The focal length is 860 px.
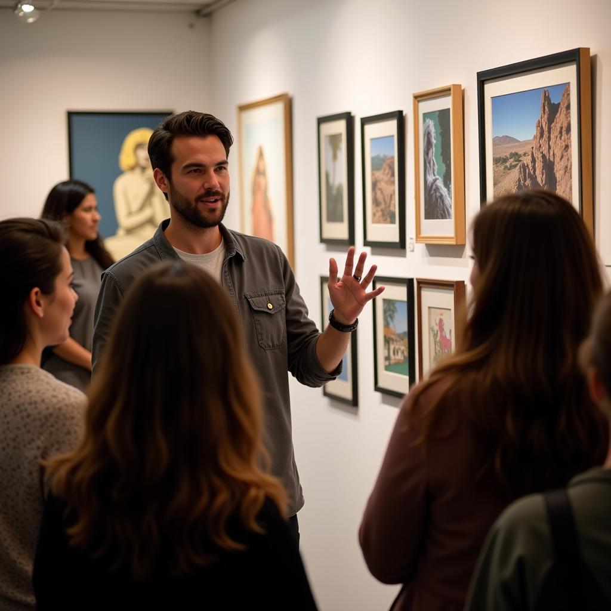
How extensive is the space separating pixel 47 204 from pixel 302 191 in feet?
4.44

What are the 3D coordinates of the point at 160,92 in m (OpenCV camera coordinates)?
(-1.01, -1.49, 5.98)

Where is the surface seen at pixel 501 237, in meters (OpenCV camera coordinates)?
(0.34, -0.12, 1.49)

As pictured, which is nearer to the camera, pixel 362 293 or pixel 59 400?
pixel 59 400

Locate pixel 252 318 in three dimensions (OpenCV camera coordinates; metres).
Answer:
(-0.17, 0.04, 2.69)

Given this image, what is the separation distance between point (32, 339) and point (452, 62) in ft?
7.08

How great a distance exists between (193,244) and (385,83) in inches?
58.9

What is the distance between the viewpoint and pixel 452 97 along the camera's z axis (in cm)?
321

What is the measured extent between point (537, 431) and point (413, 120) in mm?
2300

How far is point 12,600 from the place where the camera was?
1.73m

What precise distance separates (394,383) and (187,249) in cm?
142

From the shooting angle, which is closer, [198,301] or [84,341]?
[198,301]

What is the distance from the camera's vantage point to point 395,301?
374 cm

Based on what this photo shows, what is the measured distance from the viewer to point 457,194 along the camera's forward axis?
3.22m

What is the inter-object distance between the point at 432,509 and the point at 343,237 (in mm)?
2729

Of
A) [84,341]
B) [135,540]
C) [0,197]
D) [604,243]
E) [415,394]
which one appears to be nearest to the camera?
[135,540]

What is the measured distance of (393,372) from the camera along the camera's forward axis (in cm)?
380

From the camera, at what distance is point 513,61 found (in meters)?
2.92

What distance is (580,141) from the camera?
256 centimetres

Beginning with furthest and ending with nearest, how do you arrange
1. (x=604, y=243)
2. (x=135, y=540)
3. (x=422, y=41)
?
(x=422, y=41), (x=604, y=243), (x=135, y=540)

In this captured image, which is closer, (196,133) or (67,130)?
(196,133)

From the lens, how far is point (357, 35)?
4004 millimetres

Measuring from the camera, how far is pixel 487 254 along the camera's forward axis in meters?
1.52
